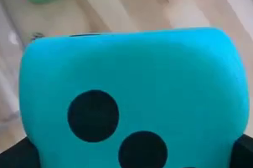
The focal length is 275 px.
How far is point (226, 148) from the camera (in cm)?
9.4
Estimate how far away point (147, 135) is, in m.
0.089
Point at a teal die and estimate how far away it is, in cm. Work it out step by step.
Location: (132, 134)
Endpoints: (34, 145), (242, 133)
Apparent span = √((242 − 34)² + (145 − 133)²) = 208 px
True span ≈ 7.0 cm
Depth = focal length × true span / apparent span = 275 × 7.0 / 208 = 9.3 cm
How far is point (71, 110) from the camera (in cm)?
8.6
